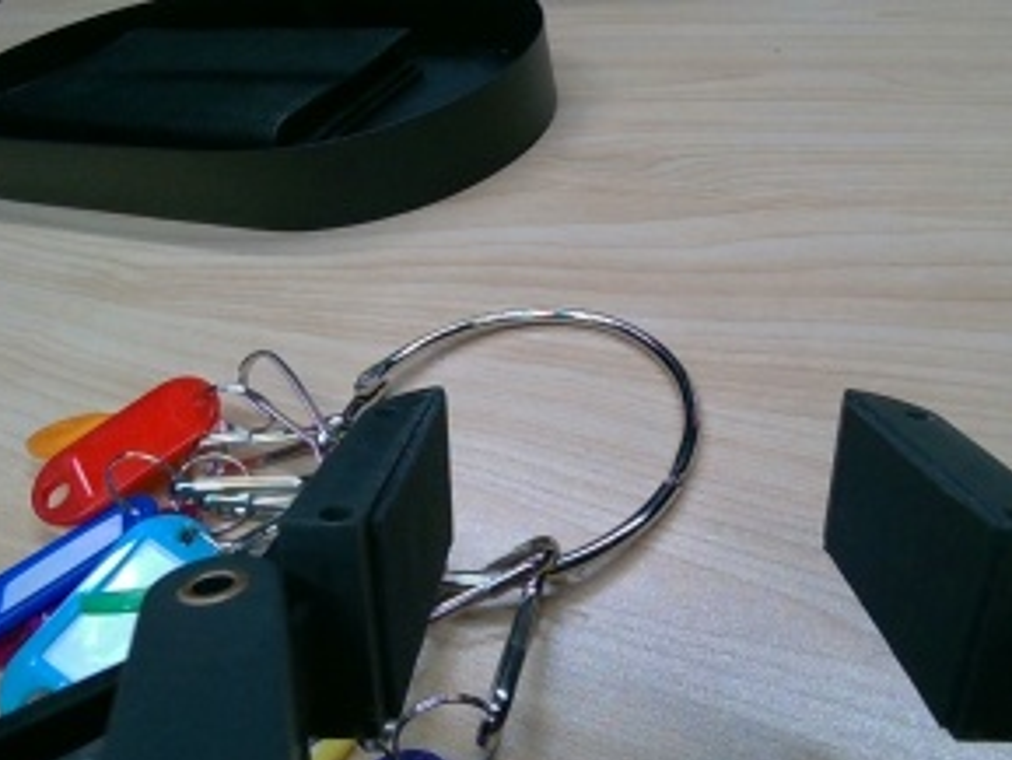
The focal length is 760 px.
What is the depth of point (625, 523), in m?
0.152
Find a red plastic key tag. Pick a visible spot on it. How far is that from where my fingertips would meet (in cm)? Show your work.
Where the fingertips would meet: pixel (640, 464), depth ~ 11.2 cm
Red plastic key tag: pixel (162, 425), depth ~ 17.8 cm
Forward = object depth - fingertip depth = 17.8 - 11.2 = 6.6 cm
Right of the fingertips ~ -10.7 cm
Down from the fingertips ~ -0.5 cm
Distance = sqrt(forward**2 + right**2 + down**2) = sqrt(6.6**2 + (-10.7)**2 + (-0.5)**2) = 12.6 cm
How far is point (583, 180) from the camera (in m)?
0.258
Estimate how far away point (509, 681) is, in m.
0.126
